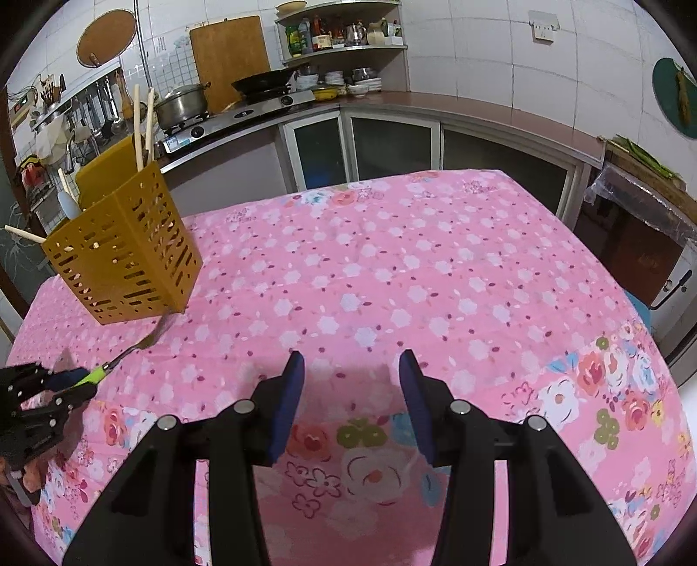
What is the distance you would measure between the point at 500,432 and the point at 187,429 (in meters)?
0.102

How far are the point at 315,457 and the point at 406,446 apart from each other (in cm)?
5.0

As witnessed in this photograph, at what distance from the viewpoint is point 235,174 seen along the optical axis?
101.4 centimetres

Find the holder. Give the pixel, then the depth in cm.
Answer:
(126, 266), 17.4 cm

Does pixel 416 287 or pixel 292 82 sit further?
pixel 292 82

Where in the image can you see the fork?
(96, 375)

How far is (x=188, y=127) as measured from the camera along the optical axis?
803 millimetres

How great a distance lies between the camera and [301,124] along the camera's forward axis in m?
1.010

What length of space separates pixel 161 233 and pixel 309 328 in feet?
0.523

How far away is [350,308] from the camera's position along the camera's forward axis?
7.82 inches

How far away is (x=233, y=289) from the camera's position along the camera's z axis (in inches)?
8.93

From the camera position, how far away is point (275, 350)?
0.178m

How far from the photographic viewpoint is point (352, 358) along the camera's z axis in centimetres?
16.9

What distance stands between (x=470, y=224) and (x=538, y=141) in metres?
0.580

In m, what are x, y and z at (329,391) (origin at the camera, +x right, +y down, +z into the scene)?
(-0.012, 0.064, 0.154)

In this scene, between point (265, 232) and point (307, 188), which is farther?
point (307, 188)

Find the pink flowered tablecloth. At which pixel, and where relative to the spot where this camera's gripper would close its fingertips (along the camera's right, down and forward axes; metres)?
[392,270], offset (0.035, -0.049, 0.093)

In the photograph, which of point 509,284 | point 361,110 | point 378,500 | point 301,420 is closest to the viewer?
point 378,500

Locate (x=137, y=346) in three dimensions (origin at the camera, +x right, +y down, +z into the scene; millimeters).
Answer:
(-198, 57, 189)

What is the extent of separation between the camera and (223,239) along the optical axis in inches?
11.38
